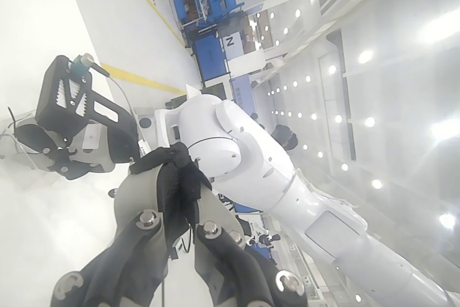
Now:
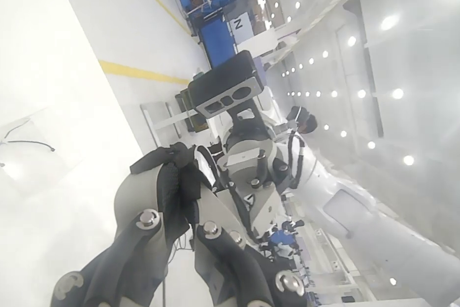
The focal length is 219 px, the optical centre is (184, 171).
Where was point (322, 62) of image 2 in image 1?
[305, 86]
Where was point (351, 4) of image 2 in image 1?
[334, 36]
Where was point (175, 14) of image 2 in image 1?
[171, 24]
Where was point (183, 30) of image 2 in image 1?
[178, 41]
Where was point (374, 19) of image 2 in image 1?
[352, 52]
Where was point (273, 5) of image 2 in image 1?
[263, 28]
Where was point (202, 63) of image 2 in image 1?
[193, 74]
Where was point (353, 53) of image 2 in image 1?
[333, 80]
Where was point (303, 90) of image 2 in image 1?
[286, 110]
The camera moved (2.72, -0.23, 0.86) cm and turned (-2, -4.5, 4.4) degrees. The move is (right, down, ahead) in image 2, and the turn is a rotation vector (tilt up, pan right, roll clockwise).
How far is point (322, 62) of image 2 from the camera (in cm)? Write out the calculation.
In image 1: (305, 86)
Lens distortion: small
Corrected for the turn = (305, 86) rotated by (2, 4.5, -4.4) degrees = (323, 62)
Shift in x = 323 − 322 = 1 px, too small to triangulate
Estimated depth ≈ 563.0 cm
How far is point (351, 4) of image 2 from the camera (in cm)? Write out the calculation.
In image 1: (334, 36)
Lens distortion: small
Corrected for the turn = (334, 36) rotated by (2, 4.5, -4.4) degrees = (353, 4)
Shift in x = 353 − 351 = 2 px, too small to triangulate
Estimated depth ≈ 451.4 cm
